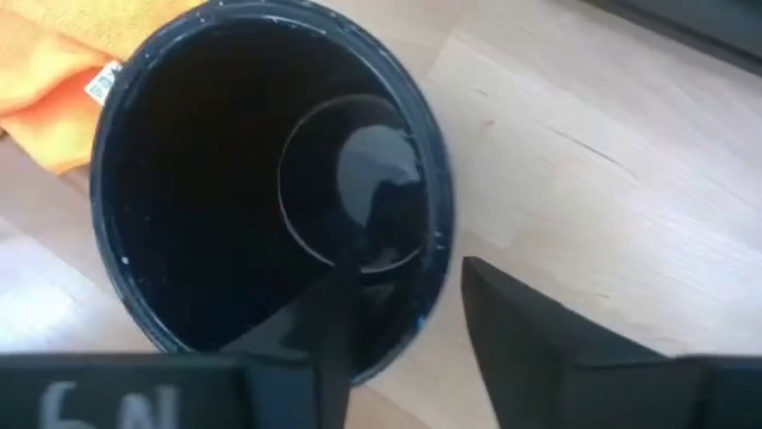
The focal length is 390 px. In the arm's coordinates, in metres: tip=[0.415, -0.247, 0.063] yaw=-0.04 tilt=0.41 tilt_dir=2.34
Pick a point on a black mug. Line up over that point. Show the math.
Black mug: pixel (268, 179)
Spot straight below the gripper: (417, 280)
Offset right in the image ~ -0.071 m
Offset up in the image ~ 0.028 m
Image right, in the arm's axes = (cos(yaw), sin(yaw)) = (cos(-0.04), sin(-0.04)) = (0.999, -0.040)
Image up, in the arm's axes = (-sin(yaw), cos(yaw)) = (0.040, 0.999)
Move = offset right * image right + offset up * image up = -0.071 * (0.999, -0.040) + 0.028 * (0.040, 0.999) = (-0.070, 0.031) m
Target = tip + move = (0.415, -0.247) + (-0.070, 0.031) = (0.345, -0.216) m
Length of the move = sqrt((-0.070)**2 + 0.031**2) = 0.077 m
Already lined up (within 0.02 m)? 0.077 >= 0.02, so no
